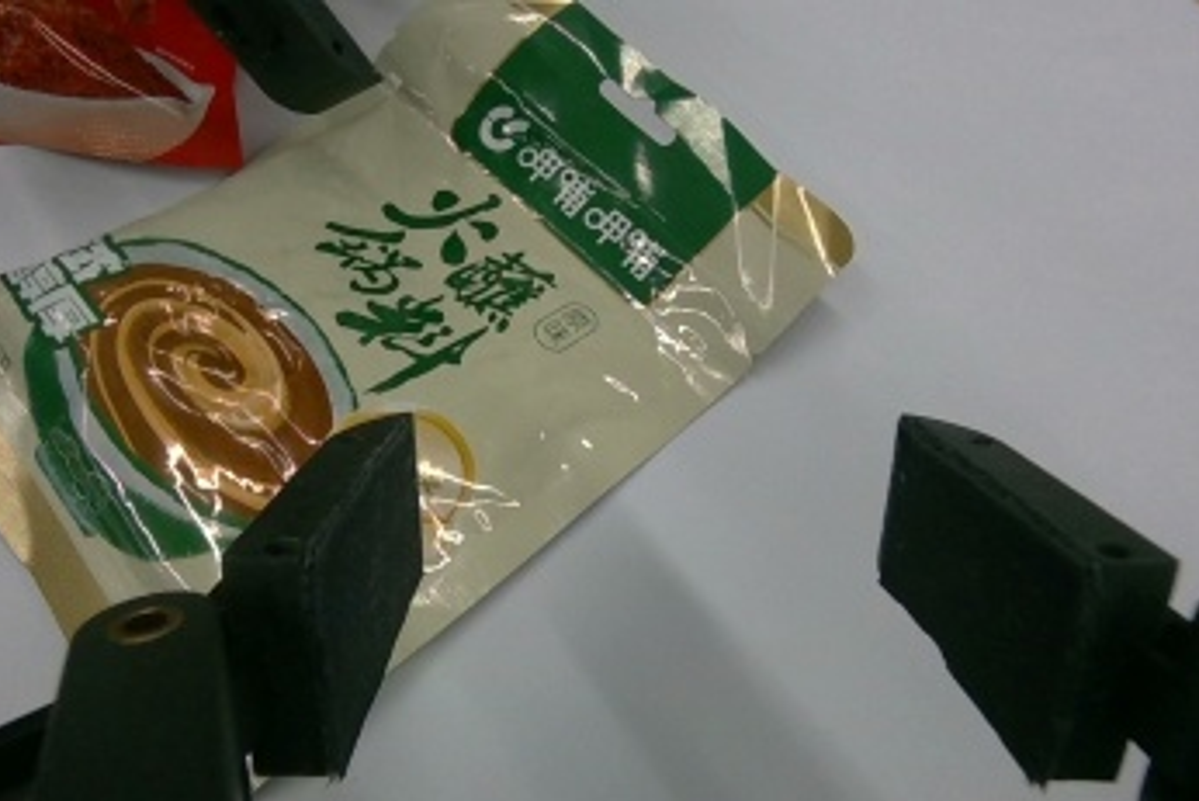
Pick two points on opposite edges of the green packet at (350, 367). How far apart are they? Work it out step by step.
True size ≈ 17.5 cm
Edge pixels: (20, 557), (744, 141)
Apparent size = √((744 - 20)² + (557 - 141)²) = 835 px
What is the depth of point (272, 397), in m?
0.143
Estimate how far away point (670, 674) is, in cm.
13.9
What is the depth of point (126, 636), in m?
0.064
